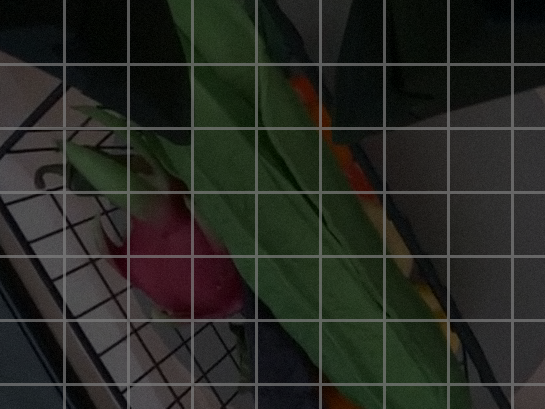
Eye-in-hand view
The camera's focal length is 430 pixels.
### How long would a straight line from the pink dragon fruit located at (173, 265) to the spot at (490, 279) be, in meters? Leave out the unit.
0.21

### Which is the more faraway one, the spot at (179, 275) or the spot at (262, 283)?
spot at (179, 275)

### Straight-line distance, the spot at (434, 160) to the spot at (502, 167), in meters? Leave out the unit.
0.04

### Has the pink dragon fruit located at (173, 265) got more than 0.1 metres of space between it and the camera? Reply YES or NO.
YES

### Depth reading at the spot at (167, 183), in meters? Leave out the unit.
0.25

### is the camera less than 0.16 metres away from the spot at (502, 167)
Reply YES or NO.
NO

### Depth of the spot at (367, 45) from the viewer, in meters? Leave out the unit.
0.07

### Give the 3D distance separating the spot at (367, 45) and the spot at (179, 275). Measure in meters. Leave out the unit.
0.22

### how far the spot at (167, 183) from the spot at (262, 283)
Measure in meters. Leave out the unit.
0.08

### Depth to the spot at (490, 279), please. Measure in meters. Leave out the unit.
0.29

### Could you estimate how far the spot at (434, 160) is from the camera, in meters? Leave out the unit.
0.29

